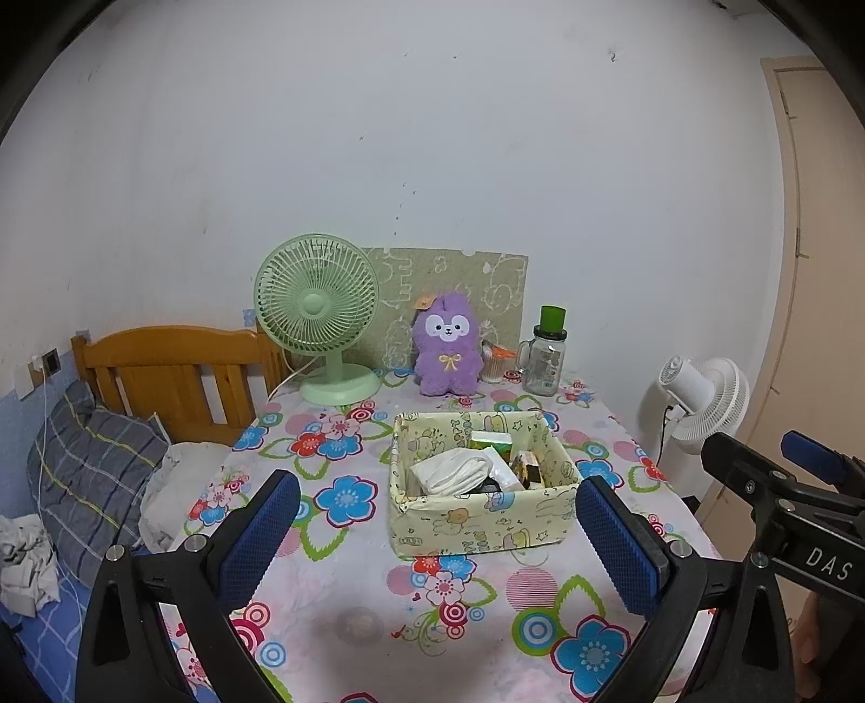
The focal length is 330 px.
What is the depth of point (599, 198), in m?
0.658
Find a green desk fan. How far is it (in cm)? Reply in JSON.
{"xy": [319, 313], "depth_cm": 51.5}
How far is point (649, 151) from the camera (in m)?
0.594
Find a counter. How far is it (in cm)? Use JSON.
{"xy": [476, 637], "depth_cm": 24.1}
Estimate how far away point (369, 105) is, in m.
0.546
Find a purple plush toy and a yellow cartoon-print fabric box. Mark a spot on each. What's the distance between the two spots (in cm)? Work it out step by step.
Purple plush toy: at (448, 346), depth ≈ 67.2 cm
Yellow cartoon-print fabric box: at (476, 528), depth ≈ 30.7 cm
Offset in the image plane ≈ 21.4 cm
Depth offset = 67.2 − 30.7 = 36.5 cm
Distance = √(offset in the image plane² + depth offset²) = √(21.4² + 36.5²) = 42.3 cm
